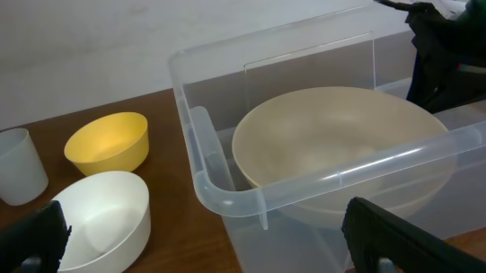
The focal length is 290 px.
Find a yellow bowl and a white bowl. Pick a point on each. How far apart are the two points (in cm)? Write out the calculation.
Yellow bowl: pixel (109, 144), depth ≈ 44.7 cm
White bowl: pixel (104, 201), depth ≈ 33.9 cm
Offset across the image ≈ 6.4 cm
Depth offset = 44.7 − 33.9 = 10.8 cm
Distance = √(offset across the image² + depth offset²) = √(6.4² + 10.8²) = 12.6 cm
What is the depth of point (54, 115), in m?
0.64
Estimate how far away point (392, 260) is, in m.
0.07
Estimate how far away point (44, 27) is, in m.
0.56
